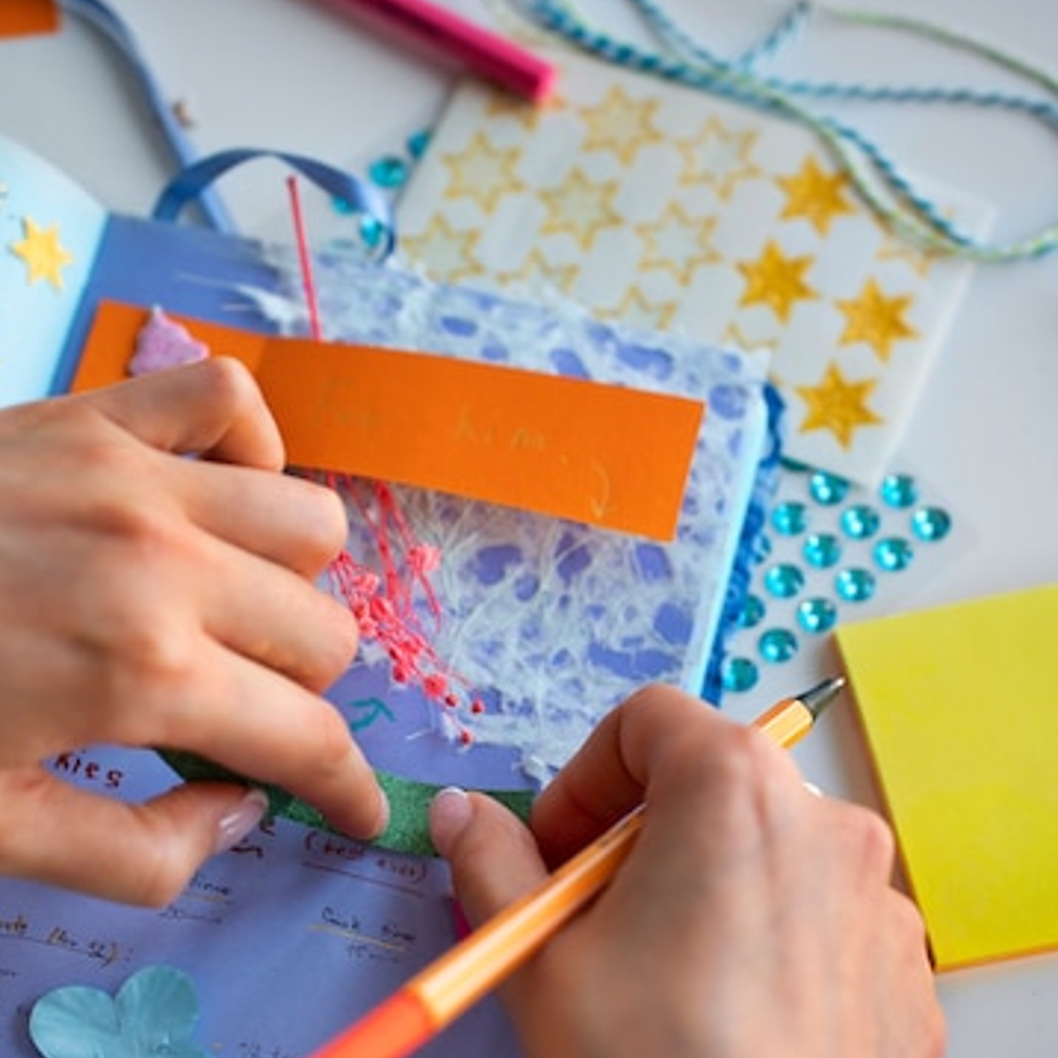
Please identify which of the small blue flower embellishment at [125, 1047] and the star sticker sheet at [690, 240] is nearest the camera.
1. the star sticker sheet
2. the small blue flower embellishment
2.
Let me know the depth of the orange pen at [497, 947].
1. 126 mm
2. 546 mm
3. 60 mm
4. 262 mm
2.
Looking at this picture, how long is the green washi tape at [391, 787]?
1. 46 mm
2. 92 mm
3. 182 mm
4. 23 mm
2.
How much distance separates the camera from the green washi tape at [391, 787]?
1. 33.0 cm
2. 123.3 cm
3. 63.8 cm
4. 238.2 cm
3.
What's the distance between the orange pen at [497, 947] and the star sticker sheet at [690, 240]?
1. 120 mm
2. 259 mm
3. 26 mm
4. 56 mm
2.
